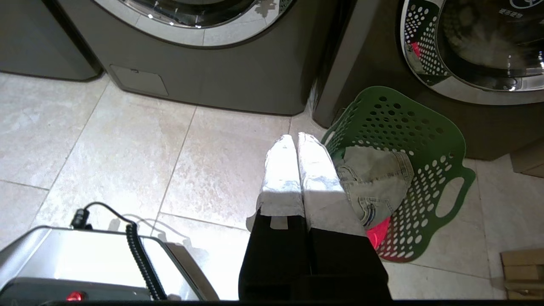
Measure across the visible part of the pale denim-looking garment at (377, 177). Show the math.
Real span ≈ 21.0 cm
Edge pixels: (363, 147), (394, 211)
Span in pixels = sqrt((394 - 363)^2 + (211 - 147)^2) = 71 px
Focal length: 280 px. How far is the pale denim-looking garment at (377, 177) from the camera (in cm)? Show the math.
Depth = focal length * real span / span in pixels = 280 * 21.0 / 71 = 82.8 cm
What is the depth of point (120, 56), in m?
0.811
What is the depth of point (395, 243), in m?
0.658
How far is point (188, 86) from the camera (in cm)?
88.9
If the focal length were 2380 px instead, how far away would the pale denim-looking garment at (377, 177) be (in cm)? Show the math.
Depth = focal length * real span / span in pixels = 2380 * 21.0 / 71 = 703.9 cm
